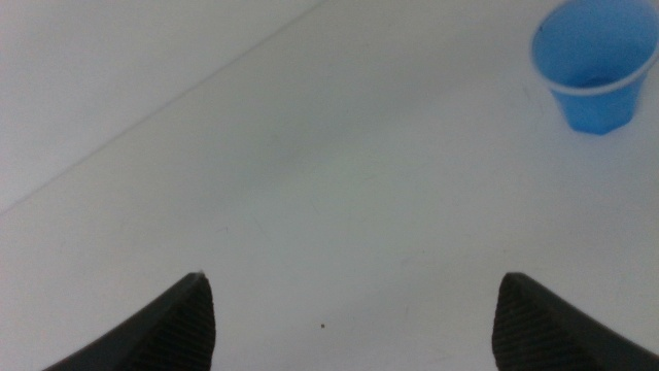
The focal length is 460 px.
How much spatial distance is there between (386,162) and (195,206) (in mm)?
227

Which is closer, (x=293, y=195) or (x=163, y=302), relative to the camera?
(x=163, y=302)

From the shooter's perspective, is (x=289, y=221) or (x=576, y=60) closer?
(x=576, y=60)

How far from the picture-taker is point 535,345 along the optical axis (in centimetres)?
9.7

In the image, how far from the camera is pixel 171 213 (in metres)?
0.53

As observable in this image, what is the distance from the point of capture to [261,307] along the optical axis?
0.41m

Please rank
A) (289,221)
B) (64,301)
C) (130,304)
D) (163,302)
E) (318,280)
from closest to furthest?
(163,302), (318,280), (289,221), (130,304), (64,301)

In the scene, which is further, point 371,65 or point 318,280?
point 371,65

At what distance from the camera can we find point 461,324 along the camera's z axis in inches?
12.74

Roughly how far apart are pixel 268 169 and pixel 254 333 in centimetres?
16.2

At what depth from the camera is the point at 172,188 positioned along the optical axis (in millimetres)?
545

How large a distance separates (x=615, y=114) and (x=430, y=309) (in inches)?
7.01

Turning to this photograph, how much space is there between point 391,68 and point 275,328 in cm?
26.1

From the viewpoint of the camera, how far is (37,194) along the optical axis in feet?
2.27

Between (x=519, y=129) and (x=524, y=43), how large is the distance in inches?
3.13

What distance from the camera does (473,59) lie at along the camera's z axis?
402 millimetres

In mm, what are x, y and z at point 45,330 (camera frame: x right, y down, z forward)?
(-332, 171, 559)

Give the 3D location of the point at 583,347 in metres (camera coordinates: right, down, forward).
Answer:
(0.045, 0.028, 0.081)

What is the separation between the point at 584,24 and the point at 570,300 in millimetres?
175

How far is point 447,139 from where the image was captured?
385 mm

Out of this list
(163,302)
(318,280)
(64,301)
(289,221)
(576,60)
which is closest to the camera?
(163,302)

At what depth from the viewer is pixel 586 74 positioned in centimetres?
32.9

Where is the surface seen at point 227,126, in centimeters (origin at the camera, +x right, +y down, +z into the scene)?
(-11.1, -7.1, 53.8)
